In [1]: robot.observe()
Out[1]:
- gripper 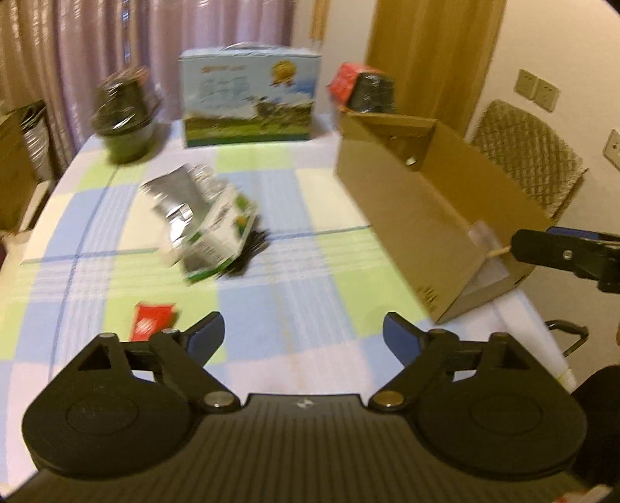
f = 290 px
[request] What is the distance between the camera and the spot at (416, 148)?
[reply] 53.2 cm.
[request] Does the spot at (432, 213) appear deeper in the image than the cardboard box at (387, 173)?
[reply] No.
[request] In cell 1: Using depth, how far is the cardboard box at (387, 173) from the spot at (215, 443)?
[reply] 36.3 cm.
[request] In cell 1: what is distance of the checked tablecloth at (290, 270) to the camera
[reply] 35.9 cm.
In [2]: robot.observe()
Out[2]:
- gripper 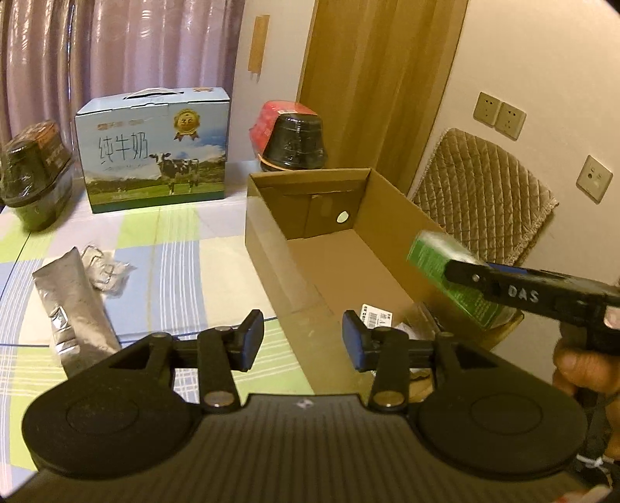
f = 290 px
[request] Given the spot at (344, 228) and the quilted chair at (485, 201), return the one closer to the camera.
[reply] The spot at (344, 228).
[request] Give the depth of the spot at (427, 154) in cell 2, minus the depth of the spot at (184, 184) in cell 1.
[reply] 56.8 cm.
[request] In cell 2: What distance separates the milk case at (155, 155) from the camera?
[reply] 43.6 cm.
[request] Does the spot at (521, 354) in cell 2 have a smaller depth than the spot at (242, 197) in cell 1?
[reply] No.
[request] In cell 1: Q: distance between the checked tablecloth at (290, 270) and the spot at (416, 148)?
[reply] 37.3 cm.
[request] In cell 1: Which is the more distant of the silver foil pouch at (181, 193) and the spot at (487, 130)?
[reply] The spot at (487, 130).
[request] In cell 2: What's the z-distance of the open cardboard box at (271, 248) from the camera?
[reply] 32.1 cm.
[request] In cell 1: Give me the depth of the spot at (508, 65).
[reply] 67.5 cm.
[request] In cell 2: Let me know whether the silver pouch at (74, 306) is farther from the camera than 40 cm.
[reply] No.
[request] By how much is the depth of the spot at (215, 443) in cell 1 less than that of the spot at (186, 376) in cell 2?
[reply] 22.9 cm.
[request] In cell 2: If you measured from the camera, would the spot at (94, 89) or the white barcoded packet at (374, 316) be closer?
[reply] The white barcoded packet at (374, 316).
